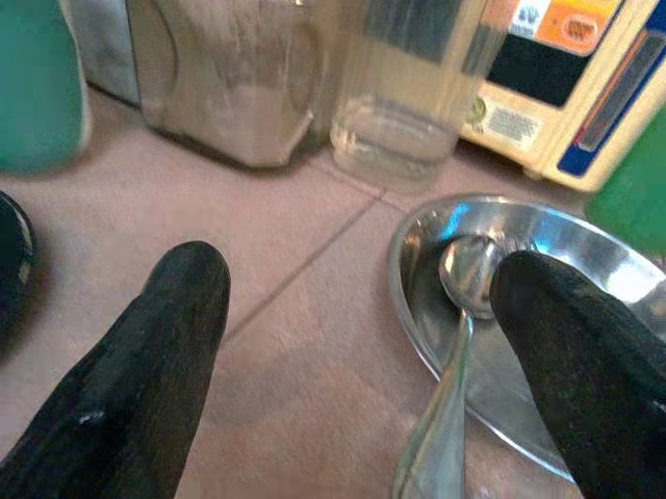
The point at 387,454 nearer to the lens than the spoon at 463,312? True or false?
True
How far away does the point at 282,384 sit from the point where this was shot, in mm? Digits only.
165
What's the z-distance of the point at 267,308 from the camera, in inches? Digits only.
7.5
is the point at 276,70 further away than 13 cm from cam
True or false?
True
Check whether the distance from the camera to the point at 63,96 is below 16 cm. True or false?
False
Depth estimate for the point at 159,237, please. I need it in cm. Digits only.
21.2
